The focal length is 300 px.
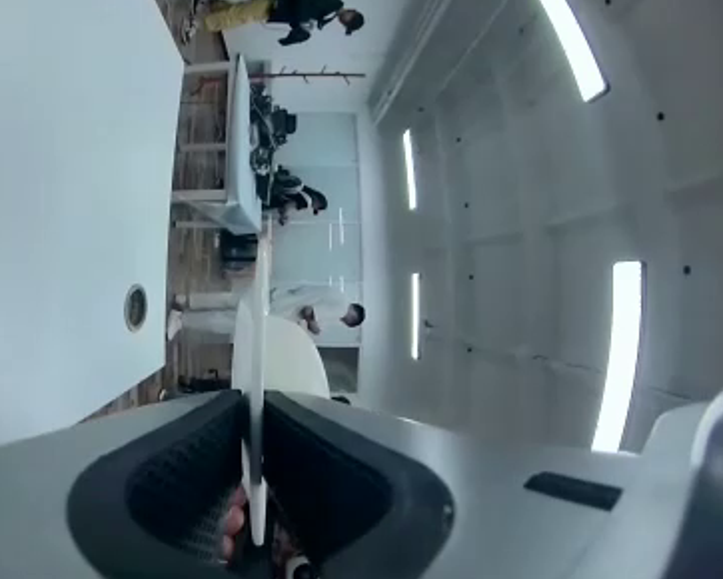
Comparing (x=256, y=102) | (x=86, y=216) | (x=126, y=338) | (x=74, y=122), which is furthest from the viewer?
(x=256, y=102)

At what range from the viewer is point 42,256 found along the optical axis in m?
0.151

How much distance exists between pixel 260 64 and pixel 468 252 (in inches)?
166.91

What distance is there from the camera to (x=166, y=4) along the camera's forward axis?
1.396 m

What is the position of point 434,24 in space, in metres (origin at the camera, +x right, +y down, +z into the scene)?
(1.082, -2.933, 2.870)

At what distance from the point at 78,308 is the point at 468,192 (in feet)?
16.004

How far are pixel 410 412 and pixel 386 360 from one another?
1.186m

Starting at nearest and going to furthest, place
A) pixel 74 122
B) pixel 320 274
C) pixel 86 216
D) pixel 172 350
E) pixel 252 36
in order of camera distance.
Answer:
1. pixel 74 122
2. pixel 86 216
3. pixel 172 350
4. pixel 252 36
5. pixel 320 274

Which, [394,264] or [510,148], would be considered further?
[394,264]

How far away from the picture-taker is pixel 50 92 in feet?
0.415

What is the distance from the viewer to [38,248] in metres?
0.146

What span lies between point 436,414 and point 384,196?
3702 mm

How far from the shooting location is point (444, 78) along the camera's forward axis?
3.539 m

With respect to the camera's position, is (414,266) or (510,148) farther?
(414,266)

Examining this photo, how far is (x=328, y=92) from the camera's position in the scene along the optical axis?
15.160 ft

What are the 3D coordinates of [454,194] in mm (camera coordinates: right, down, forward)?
(1507, -1437, 4810)

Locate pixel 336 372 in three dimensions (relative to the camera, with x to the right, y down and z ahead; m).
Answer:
(-0.378, 1.398, 5.169)

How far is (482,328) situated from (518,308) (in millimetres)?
725

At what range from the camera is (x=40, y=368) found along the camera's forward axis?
0.504 feet

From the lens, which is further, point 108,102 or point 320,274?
point 320,274

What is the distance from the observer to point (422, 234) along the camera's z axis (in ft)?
17.711

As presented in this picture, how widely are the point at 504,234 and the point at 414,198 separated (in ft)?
4.267

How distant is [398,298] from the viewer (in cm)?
522.9
